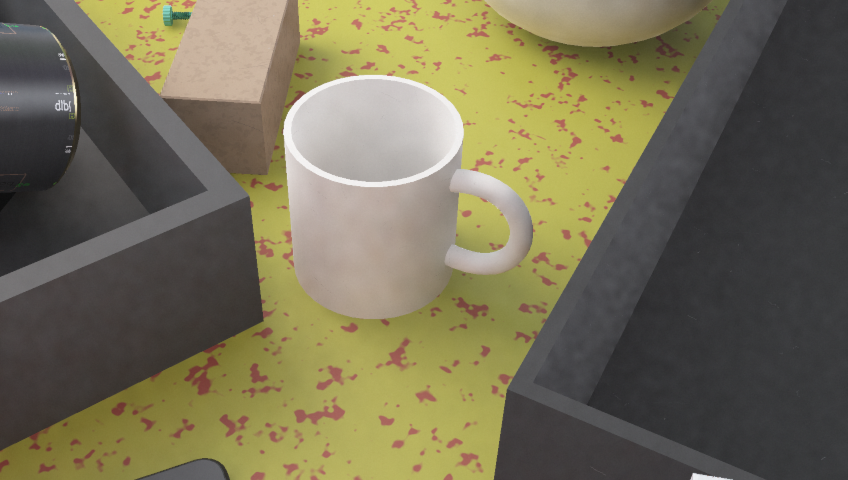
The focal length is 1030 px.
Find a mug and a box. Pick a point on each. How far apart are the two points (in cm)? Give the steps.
Mug: at (387, 222), depth ≈ 42.2 cm
Box: at (235, 78), depth ≈ 51.0 cm
Difference in the image plane ≈ 10.7 cm
Depth difference = 51.0 - 42.2 = 8.8 cm
Straight-line distance = √(difference in the image plane² + depth difference²) = √(10.7² + 8.8²) = 13.9 cm
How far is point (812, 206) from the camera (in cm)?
52.3
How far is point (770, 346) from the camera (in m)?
0.455
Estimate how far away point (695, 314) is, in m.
0.467
